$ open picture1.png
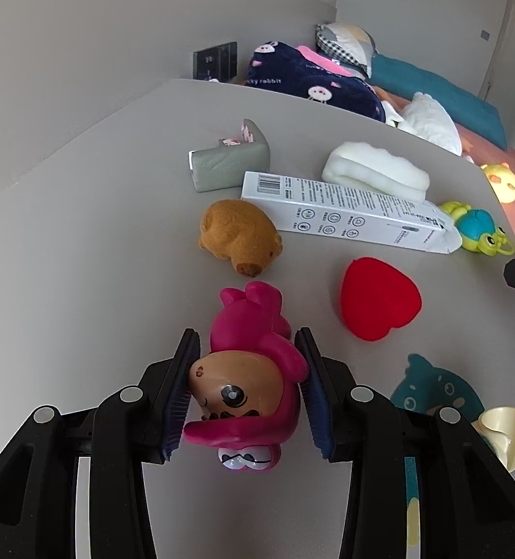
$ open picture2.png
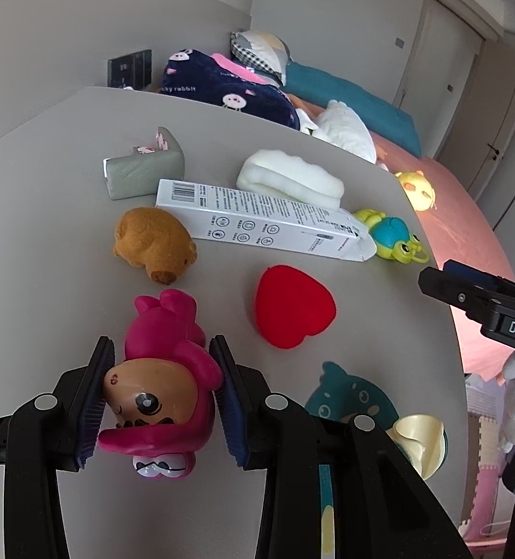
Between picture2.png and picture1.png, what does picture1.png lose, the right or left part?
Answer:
Right
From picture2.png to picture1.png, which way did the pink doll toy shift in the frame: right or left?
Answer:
Right
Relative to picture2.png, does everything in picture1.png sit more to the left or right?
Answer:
Right
